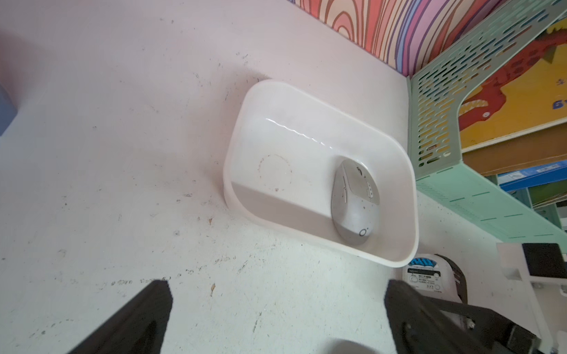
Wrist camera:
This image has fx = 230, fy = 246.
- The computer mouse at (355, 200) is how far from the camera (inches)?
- About 11.6 inches.
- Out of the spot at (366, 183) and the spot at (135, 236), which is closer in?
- The spot at (135, 236).
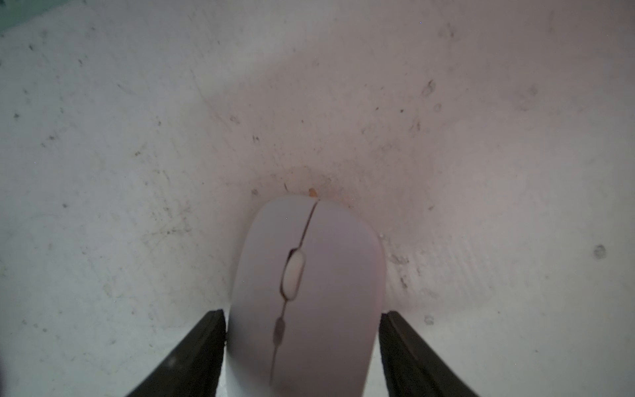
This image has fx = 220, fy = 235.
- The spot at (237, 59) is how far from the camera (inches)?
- About 3.7 inches.
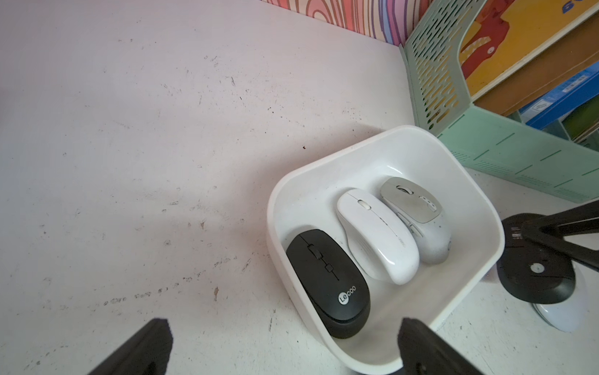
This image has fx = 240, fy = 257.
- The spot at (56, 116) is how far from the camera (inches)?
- About 9.3 inches.
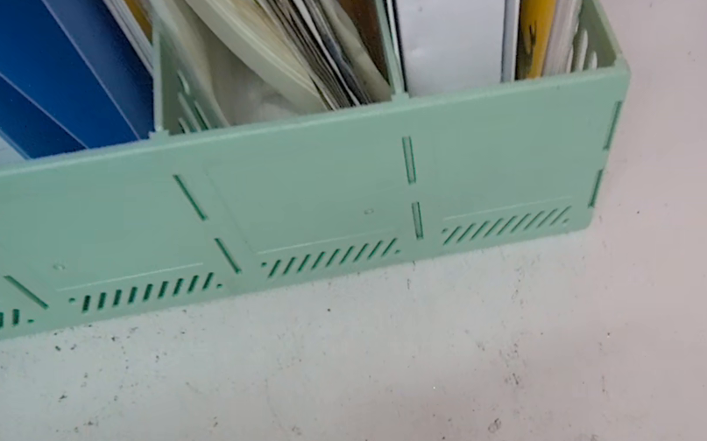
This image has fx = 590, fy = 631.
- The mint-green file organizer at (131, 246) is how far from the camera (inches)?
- About 10.2 inches.
